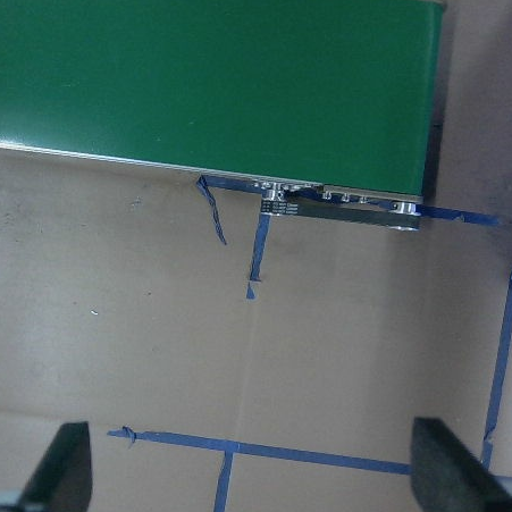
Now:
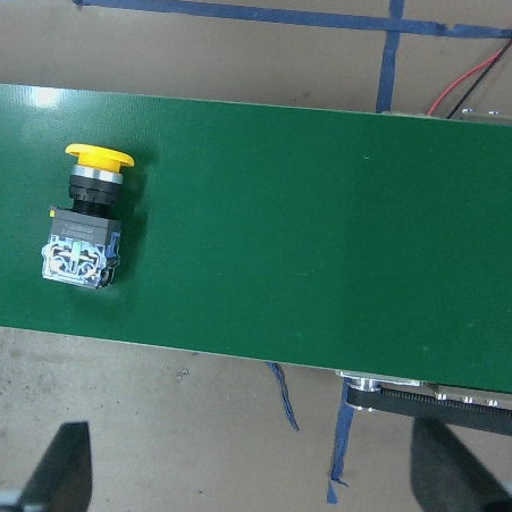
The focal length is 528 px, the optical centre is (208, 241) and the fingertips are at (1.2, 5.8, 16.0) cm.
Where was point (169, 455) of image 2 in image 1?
[124, 266]
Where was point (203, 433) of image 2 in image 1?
[152, 248]
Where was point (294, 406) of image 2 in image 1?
[223, 226]
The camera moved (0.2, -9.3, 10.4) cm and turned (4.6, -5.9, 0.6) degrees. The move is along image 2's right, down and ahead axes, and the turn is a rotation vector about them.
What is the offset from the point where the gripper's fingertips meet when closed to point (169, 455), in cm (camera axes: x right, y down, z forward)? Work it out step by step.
Same point in image 1: (124, 266)
Lens distortion: small
Corrected for the turn = (124, 266) rotated by (-4.6, 5.9, -0.6) degrees = (179, 309)
Disparity in y = 309 - 455 = -146 px
Pixels from centre = 309 - 241 = 68 px
Depth = (focal length * move down - pixels from centre * move ahead) / disparity = (528 * (-9.3) - 68 * 10.4) / (-146) = (-4910.4 - 707.2) / (-146) = -5617.6 / (-146) = 38.5 cm
Right of the camera = (x - centre x) * depth / focal length = (169 - 208) * 38.5 / 528 = -2.8 cm
Down from the camera = (y - centre y) * depth / focal length = (455 - 241) * 38.5 / 528 = 15.6 cm
Offset = (right, down, depth) - fingertips = (-2.8, 15.6, 38.5) - (1.2, 5.8, 16.0) = (-4.0, 9.8, 22.5) cm
Between the fingers? no
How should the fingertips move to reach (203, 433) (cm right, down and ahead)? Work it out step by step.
Same point in image 1: (152, 248)
Lens distortion: small
Corrected for the turn = (152, 248) rotated by (-4.6, 5.9, -0.6) degrees = (207, 291)
Disparity in y = 291 - 433 = -142 px
Pixels from centre = 291 - 241 = 50 px
Depth = (focal length * move down - pixels from centre * move ahead) / disparity = (528 * (-9.3) - 50 * 10.4) / (-142) = (-4910.4 - 520) / (-142) = -5430.4 / (-142) = 38.2 cm
Right of the camera = (x - centre x) * depth / focal length = (203 - 208) * 38.2 / 528 = -0.4 cm
Down from the camera = (y - centre y) * depth / focal length = (433 - 241) * 38.2 / 528 = 13.9 cm
Offset = (right, down, depth) - fingertips = (-0.4, 13.9, 38.2) - (1.2, 5.8, 16.0) = (-1.6, 8.1, 22.2) cm
Between the fingers? no
